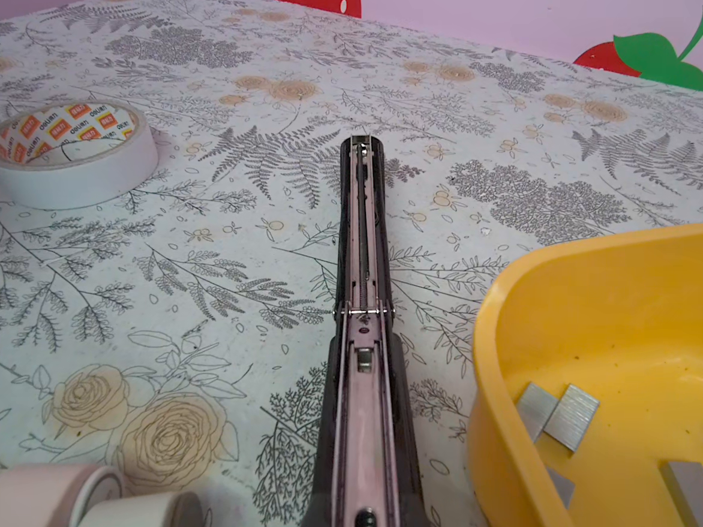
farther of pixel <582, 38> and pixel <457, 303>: pixel <582, 38>
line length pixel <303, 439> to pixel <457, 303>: 99 millimetres
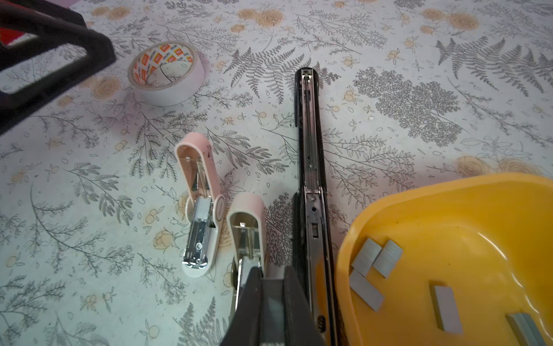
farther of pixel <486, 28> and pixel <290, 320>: pixel <486, 28>
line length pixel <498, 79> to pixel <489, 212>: 190 millimetres
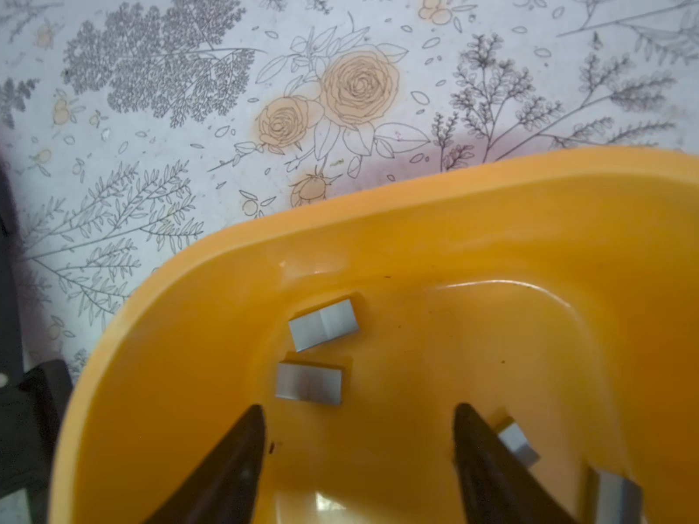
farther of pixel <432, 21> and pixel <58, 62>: pixel <58, 62>
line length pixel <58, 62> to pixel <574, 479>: 331 millimetres
